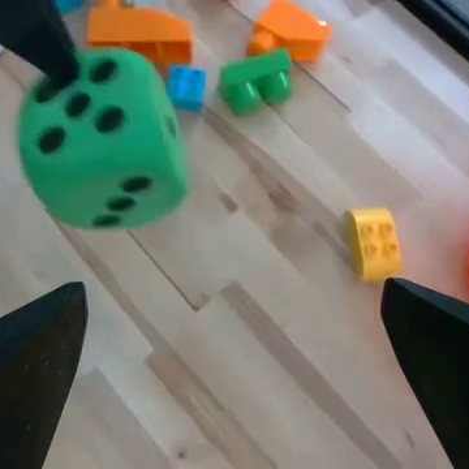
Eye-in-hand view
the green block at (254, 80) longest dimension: 0.063 m
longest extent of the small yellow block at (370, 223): 0.060 m
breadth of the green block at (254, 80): 0.039 m
